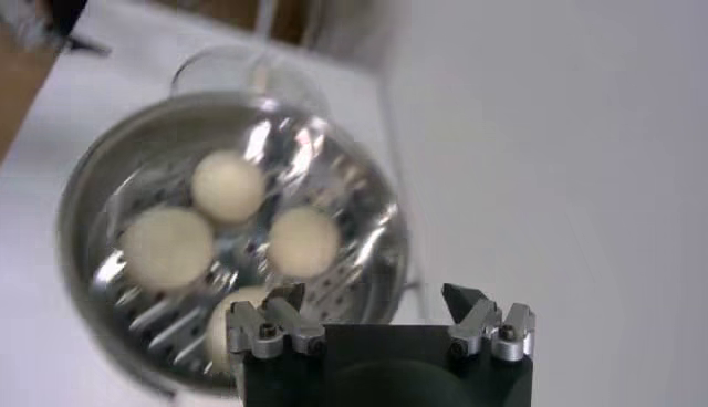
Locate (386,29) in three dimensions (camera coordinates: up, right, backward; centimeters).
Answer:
(46.3, 7.5, -95.1)

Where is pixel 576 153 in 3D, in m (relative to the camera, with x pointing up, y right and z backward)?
(0.057, 0.240, -0.394)

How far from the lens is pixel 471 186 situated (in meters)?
0.55

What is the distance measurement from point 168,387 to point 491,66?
0.56 metres

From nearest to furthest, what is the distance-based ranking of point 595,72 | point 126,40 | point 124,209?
point 124,209 < point 595,72 < point 126,40

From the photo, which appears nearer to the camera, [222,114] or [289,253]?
[289,253]

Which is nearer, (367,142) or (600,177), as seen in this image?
(600,177)

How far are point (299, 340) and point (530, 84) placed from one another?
46.2cm

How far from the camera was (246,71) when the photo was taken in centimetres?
71.2

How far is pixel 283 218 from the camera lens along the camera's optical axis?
377 millimetres

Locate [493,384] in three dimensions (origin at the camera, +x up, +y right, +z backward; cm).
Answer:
(-6.6, 5.0, -13.3)

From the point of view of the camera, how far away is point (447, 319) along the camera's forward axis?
0.55 meters

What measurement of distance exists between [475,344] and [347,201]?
0.979 ft

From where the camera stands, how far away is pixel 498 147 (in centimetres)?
50.7

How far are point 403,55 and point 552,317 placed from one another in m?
0.65

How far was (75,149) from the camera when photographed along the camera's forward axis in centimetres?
50.6

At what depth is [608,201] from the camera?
354 millimetres

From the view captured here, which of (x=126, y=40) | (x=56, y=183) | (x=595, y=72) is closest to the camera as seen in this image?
(x=595, y=72)

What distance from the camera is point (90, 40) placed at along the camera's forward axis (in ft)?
2.00

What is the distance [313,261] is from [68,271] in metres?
0.19

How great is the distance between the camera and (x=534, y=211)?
0.43 m

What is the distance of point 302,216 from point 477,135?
32.4 centimetres

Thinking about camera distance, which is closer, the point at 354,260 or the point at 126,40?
the point at 354,260
